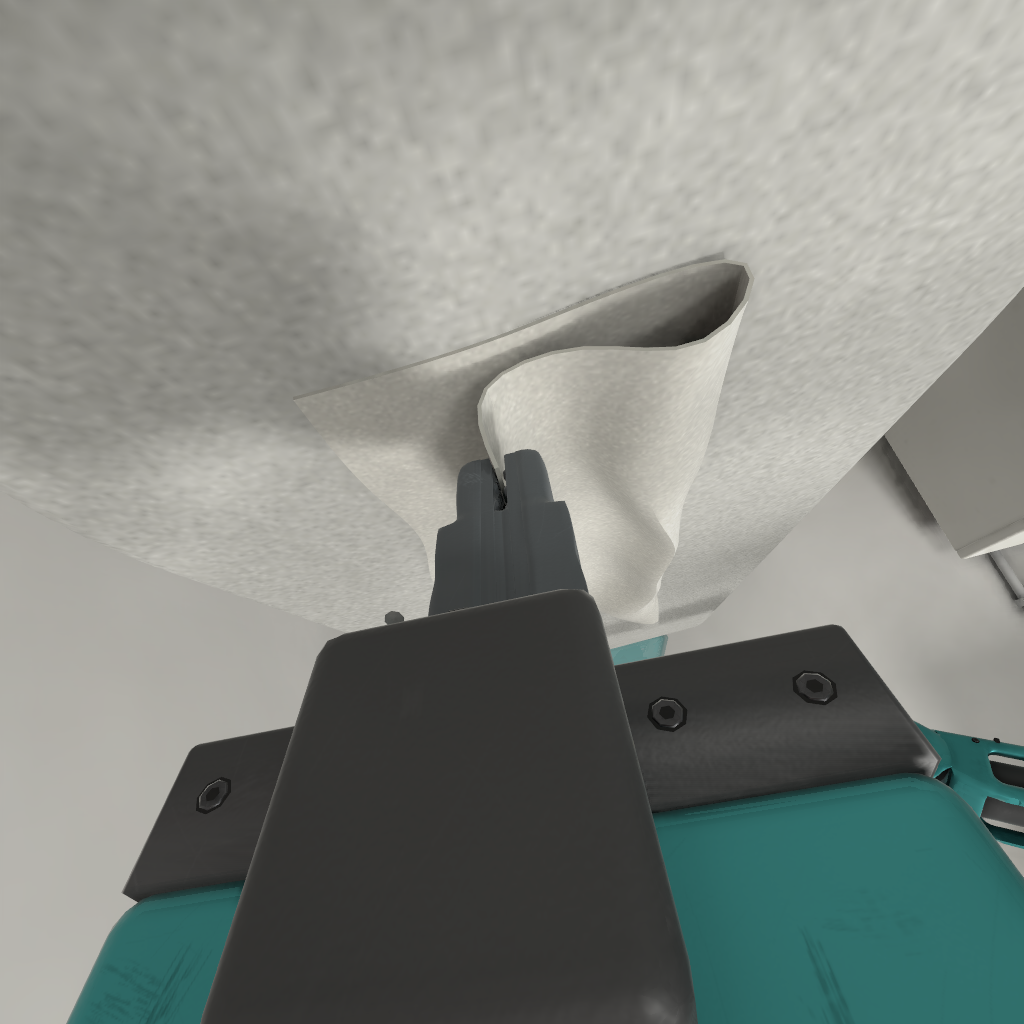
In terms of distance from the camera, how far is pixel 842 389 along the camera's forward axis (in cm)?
23.2

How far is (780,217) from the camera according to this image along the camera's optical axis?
0.137 meters

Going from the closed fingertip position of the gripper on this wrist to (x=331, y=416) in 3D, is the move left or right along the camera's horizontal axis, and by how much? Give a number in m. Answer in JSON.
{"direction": "left", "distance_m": 0.056}

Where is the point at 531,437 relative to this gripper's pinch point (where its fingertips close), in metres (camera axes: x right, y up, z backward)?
(0.008, 0.021, -0.028)

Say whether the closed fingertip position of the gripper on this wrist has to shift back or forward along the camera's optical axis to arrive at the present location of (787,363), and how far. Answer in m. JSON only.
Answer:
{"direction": "forward", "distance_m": 0.044}

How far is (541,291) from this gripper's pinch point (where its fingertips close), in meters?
0.057

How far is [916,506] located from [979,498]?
7.94 inches

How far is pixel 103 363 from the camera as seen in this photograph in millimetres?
130

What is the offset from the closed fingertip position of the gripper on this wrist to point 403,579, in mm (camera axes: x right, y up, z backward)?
(-66, -47, -166)

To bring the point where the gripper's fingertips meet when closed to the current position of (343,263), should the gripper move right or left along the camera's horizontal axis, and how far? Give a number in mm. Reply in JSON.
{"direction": "left", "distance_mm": 38}

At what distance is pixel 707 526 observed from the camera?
0.371 m

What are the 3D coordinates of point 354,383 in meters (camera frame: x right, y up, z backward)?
(-0.046, 0.038, -0.155)

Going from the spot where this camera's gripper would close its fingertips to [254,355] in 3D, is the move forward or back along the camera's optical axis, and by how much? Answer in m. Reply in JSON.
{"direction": "back", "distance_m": 0.020}

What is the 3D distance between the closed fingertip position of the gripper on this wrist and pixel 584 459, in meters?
0.062

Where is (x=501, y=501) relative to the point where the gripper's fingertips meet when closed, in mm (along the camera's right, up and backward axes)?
(-2, -2, 16)

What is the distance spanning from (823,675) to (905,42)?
127 millimetres

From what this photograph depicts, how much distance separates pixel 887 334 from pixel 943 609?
1258 mm

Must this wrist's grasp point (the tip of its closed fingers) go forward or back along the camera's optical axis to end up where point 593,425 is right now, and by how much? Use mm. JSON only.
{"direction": "forward", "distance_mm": 24}

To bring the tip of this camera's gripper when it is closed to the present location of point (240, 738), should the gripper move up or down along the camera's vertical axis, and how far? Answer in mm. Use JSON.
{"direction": "down", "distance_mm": 39}

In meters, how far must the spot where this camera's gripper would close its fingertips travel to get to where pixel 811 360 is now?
0.137
